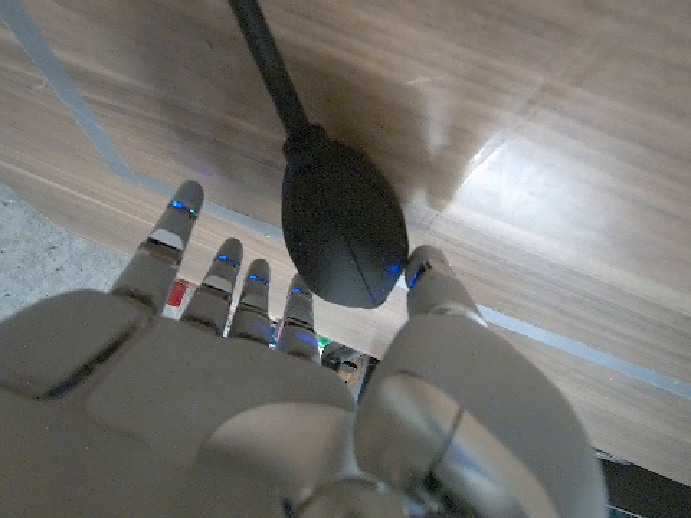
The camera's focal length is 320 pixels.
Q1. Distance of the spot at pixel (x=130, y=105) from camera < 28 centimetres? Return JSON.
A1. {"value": true}

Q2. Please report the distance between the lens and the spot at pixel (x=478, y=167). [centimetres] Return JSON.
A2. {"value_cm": 12.8}

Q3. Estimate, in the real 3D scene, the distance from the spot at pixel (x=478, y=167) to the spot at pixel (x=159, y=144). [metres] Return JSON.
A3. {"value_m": 0.168}

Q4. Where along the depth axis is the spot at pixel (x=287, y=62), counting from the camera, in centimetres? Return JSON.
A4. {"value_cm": 11.2}

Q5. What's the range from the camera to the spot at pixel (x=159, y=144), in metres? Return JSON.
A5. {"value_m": 0.176}

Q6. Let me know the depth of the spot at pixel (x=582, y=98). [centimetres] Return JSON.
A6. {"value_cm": 9.8}

